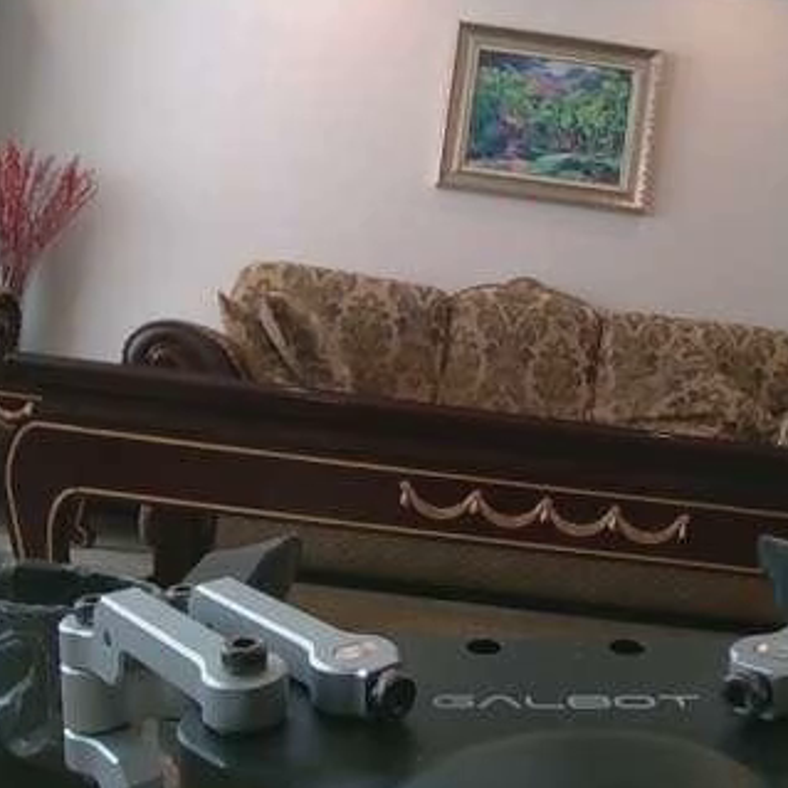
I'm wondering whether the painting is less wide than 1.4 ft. No
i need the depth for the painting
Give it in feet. 12.2 ft
